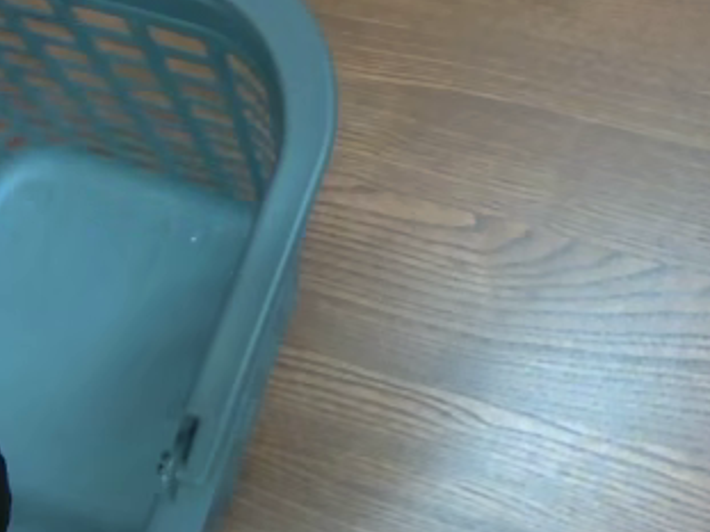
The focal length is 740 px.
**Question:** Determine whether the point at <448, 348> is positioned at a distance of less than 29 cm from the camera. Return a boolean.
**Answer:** false

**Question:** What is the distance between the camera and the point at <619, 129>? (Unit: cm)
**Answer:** That's 52.3 cm.

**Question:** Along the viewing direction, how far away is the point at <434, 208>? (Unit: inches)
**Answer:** 20.5 in, roughly.

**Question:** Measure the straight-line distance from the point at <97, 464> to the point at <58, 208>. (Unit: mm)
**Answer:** That's roughly 175 mm.

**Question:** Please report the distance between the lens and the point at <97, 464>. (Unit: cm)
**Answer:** Around 49.1 cm.

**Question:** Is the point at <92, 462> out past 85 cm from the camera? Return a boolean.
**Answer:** false

